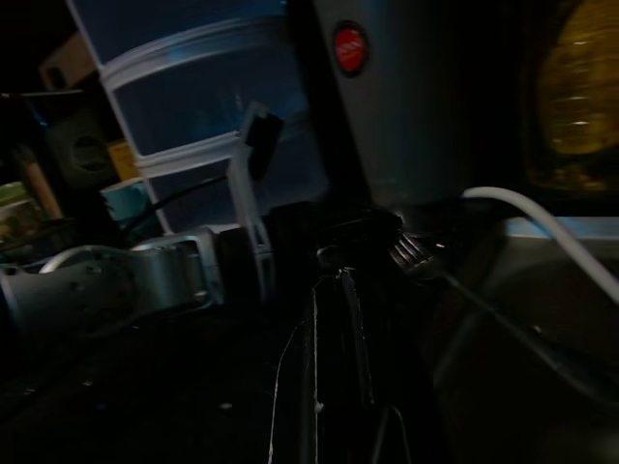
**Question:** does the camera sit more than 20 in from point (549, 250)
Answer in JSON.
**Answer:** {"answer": false}

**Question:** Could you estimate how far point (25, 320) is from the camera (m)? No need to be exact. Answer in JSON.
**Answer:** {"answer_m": 0.19}

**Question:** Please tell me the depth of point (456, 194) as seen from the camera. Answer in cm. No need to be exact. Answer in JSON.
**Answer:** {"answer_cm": 37}

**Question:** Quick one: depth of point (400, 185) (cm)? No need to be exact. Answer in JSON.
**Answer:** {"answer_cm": 37}

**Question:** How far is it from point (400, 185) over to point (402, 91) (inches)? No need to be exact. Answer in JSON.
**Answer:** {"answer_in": 3}

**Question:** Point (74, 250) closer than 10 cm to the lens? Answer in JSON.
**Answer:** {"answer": false}

